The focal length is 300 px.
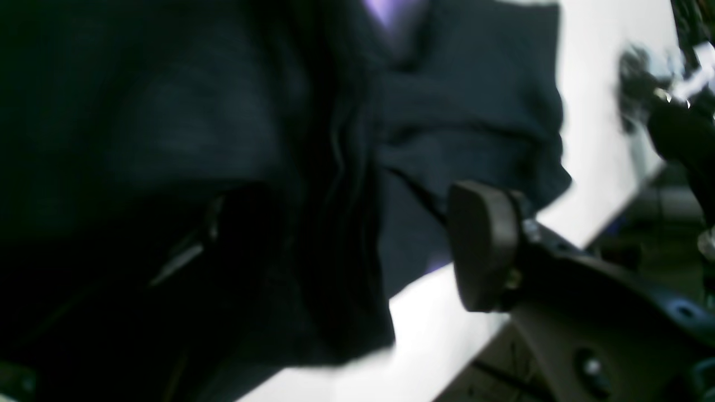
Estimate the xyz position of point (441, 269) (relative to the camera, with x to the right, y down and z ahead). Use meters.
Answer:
(0.056, 0.047, 0.220)

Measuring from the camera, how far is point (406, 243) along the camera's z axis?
198 millimetres

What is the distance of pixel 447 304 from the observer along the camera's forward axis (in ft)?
0.74

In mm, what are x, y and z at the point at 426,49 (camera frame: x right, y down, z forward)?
(43, -106, 207)

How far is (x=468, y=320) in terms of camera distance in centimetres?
24.0

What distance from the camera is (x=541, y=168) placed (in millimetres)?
278

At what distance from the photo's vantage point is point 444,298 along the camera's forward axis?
0.22 m

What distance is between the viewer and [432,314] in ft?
0.71

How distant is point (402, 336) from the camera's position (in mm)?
204

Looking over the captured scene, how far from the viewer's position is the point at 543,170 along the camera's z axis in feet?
0.91

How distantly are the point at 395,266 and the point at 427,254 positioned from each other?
30mm

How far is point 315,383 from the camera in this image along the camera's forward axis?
16.9 centimetres

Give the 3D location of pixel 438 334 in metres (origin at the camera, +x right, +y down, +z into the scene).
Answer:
(0.055, 0.095, 0.222)

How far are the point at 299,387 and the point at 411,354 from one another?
0.08 meters
